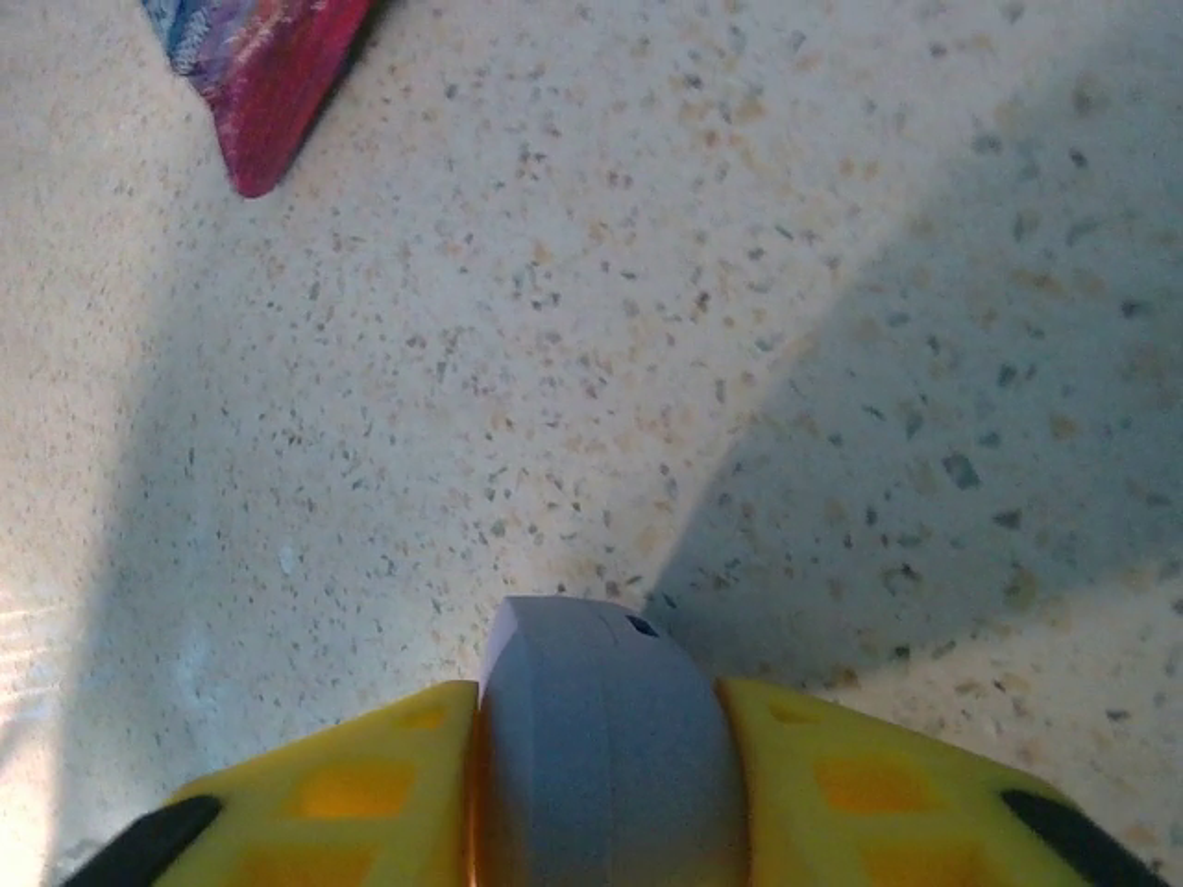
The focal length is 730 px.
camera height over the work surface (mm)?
99
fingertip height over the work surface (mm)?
26
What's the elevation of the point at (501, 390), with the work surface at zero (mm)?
0
